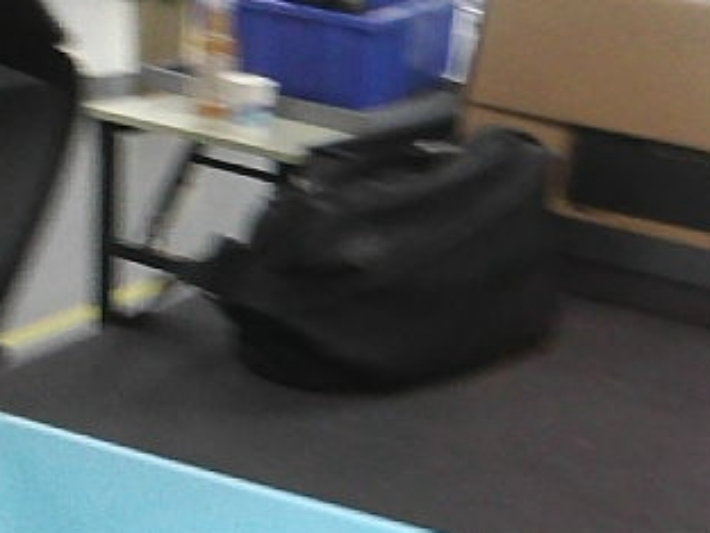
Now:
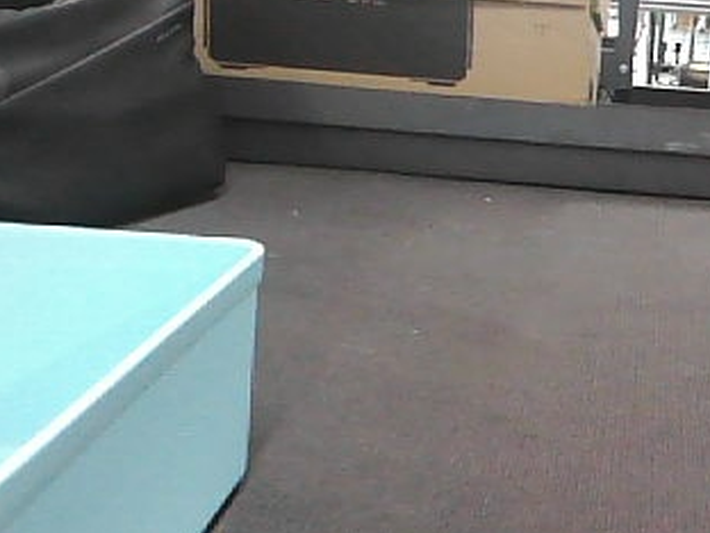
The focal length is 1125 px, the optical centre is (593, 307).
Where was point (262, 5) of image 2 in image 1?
[617, 156]
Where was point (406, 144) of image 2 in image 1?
out of view
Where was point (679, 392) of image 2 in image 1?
out of view
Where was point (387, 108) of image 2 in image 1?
out of view
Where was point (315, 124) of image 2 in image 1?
[647, 273]
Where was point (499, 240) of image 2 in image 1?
out of view
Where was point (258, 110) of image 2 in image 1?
[597, 253]
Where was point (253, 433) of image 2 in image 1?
out of view
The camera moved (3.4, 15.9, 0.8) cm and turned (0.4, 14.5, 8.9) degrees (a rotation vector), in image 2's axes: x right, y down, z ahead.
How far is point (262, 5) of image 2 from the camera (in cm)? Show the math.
Match in image 1: (617, 156)
Lens distortion: small
Corrected for the turn = (617, 156) rotated by (-0.4, -14.5, -8.9) degrees = (305, 180)
Shift in y = 180 - 5 = 175 px
Pixels from centre = 180 - 307 = -127 px
Depth = (focal length · move down - pixels from centre · move ahead) / shift = (1125 · 15.9 - (-127) · 0.8) / 175 = (17887.5 - (-101.6)) / 175 = 17989.1 / 175 = 102.8 cm
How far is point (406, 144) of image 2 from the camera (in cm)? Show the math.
Match in image 1: out of view, so can't triangulate
Depth by eye ≈ 106.1 cm
